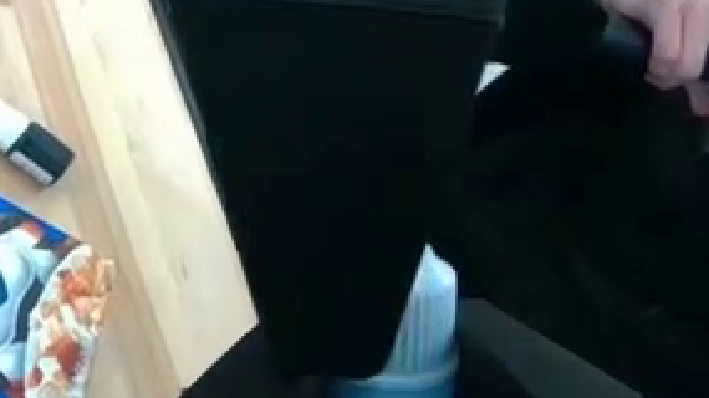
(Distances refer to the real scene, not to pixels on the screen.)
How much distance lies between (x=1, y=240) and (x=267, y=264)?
0.227m

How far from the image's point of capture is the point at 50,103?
371 mm

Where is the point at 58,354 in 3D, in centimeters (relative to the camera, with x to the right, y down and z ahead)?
(-10.0, 5.2, 26.6)

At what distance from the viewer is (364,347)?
77 millimetres

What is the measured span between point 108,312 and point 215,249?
0.267 feet

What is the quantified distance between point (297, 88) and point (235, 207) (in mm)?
12

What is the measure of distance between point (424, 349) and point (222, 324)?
0.310 m

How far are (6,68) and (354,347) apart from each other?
332mm

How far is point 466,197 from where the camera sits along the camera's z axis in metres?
0.612

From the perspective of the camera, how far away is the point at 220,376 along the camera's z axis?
0.261ft

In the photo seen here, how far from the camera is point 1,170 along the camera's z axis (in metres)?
0.332

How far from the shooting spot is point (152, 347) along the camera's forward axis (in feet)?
1.161

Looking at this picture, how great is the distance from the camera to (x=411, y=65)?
0.219 ft

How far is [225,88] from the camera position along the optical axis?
6.7cm

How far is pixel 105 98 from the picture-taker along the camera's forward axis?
1.313 feet

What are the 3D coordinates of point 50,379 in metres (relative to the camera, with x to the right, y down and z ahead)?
(-0.100, 0.059, 0.260)

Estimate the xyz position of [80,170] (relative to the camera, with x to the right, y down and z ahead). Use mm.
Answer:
(-127, -13, 366)

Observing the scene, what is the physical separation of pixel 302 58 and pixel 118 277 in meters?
0.311
